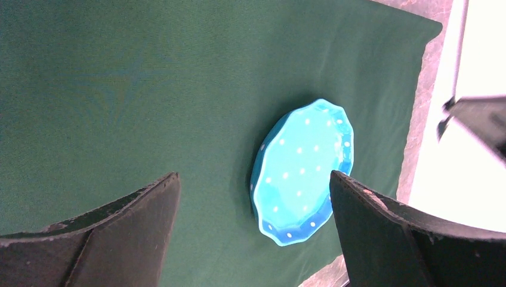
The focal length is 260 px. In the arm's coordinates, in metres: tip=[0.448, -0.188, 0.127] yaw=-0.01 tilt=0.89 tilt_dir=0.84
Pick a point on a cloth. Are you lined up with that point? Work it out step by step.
Cloth: pixel (151, 86)
Where the gripper would land if lowered straight down: (177, 141)
Offset right in the image: about -0.018 m
Offset up in the image: about 0.049 m
Image right, in the arm's axes = (cos(yaw), sin(yaw)) = (cos(-0.01), sin(-0.01)) = (1.000, -0.010)
Image up, in the arm's axes = (-sin(yaw), cos(yaw)) = (0.010, 1.000)
Move = offset right * image right + offset up * image up = -0.018 * (1.000, -0.010) + 0.049 * (0.010, 1.000) = (-0.018, 0.049) m
Target = tip + move = (0.448, -0.188) + (-0.018, 0.049) = (0.430, -0.139) m
Length of the move = sqrt((-0.018)^2 + 0.049^2) = 0.052 m
Lined up (within 0.02 m)? 0.052 >= 0.02, so no
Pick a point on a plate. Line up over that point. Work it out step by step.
Plate: pixel (306, 149)
Where the gripper would land if lowered straight down: (177, 141)
Offset right in the image: about 0.174 m
Offset up in the image: about -0.039 m
Image right, in the arm's axes = (cos(yaw), sin(yaw)) = (cos(-0.01), sin(-0.01)) = (1.000, -0.010)
Image up, in the arm's axes = (-sin(yaw), cos(yaw)) = (0.010, 1.000)
Move = offset right * image right + offset up * image up = 0.174 * (1.000, -0.010) + (-0.039) * (0.010, 1.000) = (0.174, -0.041) m
Target = tip + move = (0.448, -0.188) + (0.174, -0.041) = (0.622, -0.229) m
Length of the move = sqrt(0.174^2 + (-0.041)^2) = 0.179 m
Already lined up (within 0.02 m)? 0.179 >= 0.02, so no
